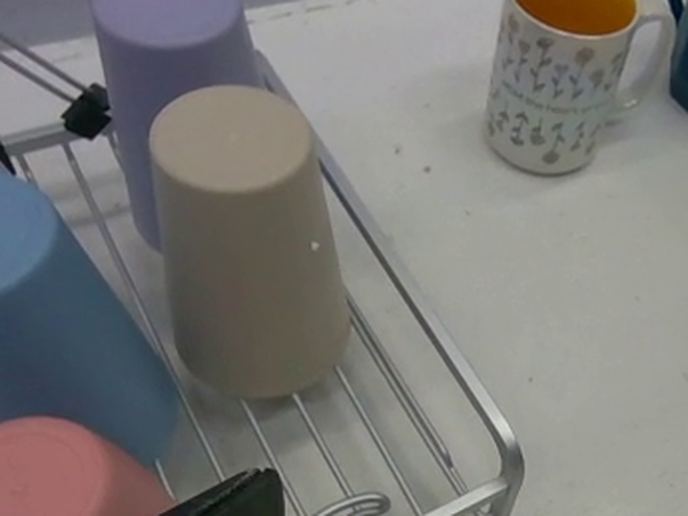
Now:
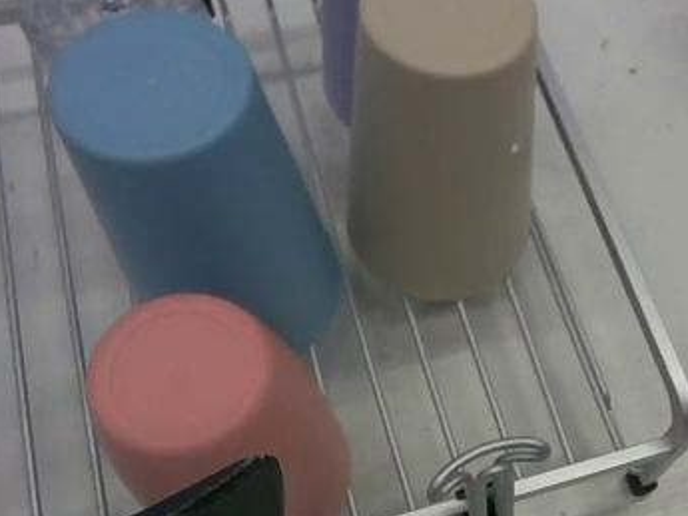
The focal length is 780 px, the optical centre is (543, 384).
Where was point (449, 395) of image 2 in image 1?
[302, 485]
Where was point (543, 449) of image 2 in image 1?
[383, 501]
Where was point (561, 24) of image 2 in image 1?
[354, 138]
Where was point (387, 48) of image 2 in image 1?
[180, 176]
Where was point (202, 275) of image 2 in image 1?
[32, 405]
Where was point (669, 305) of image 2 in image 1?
[493, 367]
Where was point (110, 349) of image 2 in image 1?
out of view
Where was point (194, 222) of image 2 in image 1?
[17, 354]
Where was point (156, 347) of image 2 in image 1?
out of view
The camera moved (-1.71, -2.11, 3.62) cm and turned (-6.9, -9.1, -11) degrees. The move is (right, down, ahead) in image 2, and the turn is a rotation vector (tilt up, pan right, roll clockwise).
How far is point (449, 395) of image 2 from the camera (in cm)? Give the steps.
Same point in image 1: (302, 485)
Lens distortion: small
Without the rotation = (302, 485) rotated by (6.9, 9.1, 11) degrees = (427, 355)
Parallax in y = 355 - 395 = -40 px
Pixels from centre = 355 - 384 = -29 px
Depth = (focal length * move down - pixels from centre * move ahead) / parallax = (780 * (-2.11) - (-29) * 3.62) / (-40) = (-1645.8 - (-104.98)) / (-40) = -1540.82 / (-40) = 38.5 cm
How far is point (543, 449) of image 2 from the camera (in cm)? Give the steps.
Same point in image 1: (383, 501)
Lens distortion: small
Without the rotation = (383, 501) rotated by (6.9, 9.1, 11) degrees = (499, 385)
Parallax in y = 385 - 449 = -64 px
Pixels from centre = 385 - 384 = 1 px
Depth = (focal length * move down - pixels from centre * move ahead) / parallax = (780 * (-2.11) - 1 * 3.62) / (-64) = (-1645.8 - 3.62) / (-64) = -1649.42 / (-64) = 25.8 cm
